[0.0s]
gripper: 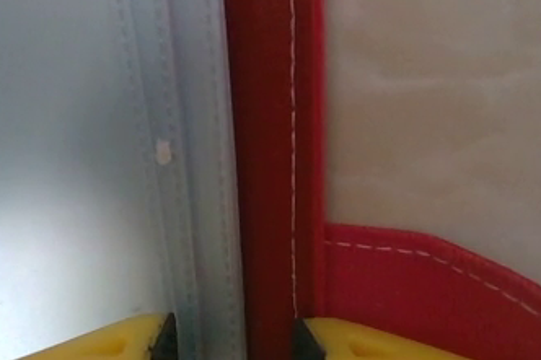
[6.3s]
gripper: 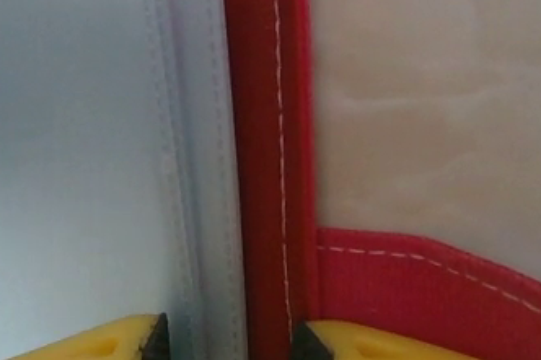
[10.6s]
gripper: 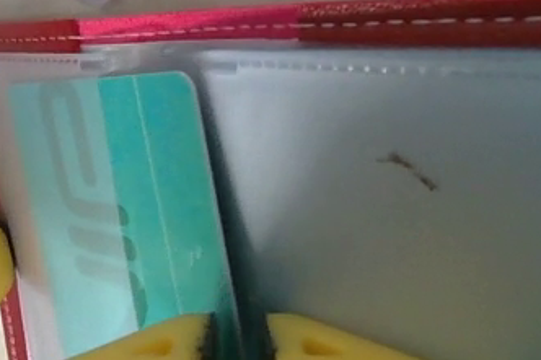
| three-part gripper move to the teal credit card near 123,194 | 0.019 meters left, then 0.013 meters up, then 0.019 meters forward |
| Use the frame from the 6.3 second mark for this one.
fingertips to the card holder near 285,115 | 0.036 meters |
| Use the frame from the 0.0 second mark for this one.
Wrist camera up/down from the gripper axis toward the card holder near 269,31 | up |
